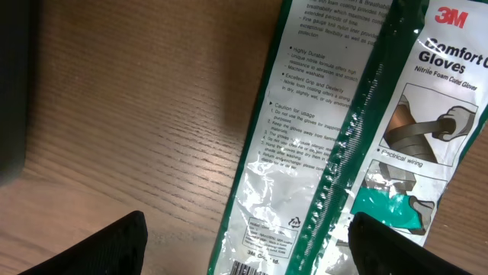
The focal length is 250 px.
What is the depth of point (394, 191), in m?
0.151
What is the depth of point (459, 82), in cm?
13.4
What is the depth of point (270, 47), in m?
0.152
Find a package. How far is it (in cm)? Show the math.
Pixel: (370, 115)
Opposite edges: (255, 113), (455, 169)
Size in pixels = √((455 - 255)² + (169 - 113)²) = 208 px
Physical size ≈ 12.6 cm
Depth = focal length × physical size / size in pixels = 250 × 12.6 / 208 = 15.1 cm
